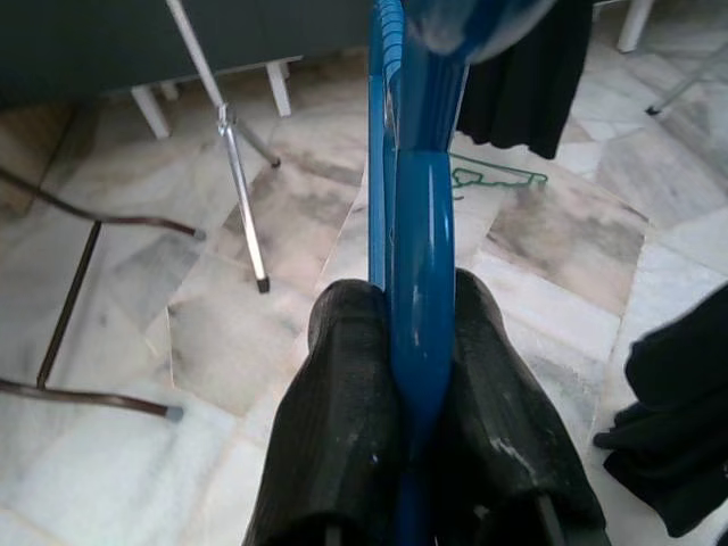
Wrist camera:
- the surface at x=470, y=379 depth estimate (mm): 59
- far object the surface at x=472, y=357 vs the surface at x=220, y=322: surface at x=220, y=322
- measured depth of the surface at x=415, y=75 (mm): 65
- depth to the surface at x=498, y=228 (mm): 1033
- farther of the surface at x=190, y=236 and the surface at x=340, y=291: surface at x=190, y=236
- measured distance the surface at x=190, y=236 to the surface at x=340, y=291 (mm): 1104
